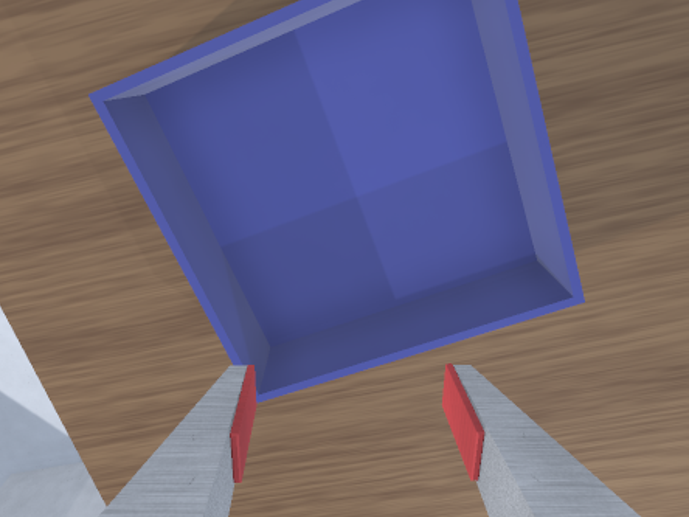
Please estimate how far the bin at (356, 171) lies from point (469, 36). 133 millimetres
Compared to the bin at (356, 171), how much farther from the lens is point (45, 438)? 1088 millimetres
how much further back is point (86, 474) compared to point (492, 11) 1147 millimetres
Compute the depth of point (469, 36) in camera coordinates. 366 millimetres
Judging by depth only, is point (542, 266) nearer to the viewer than point (568, 19)? (Y/N) N
Point (542, 266) and point (492, 11): distance? 213 millimetres
How far is point (664, 430) from me, looking through this camera? 512 millimetres
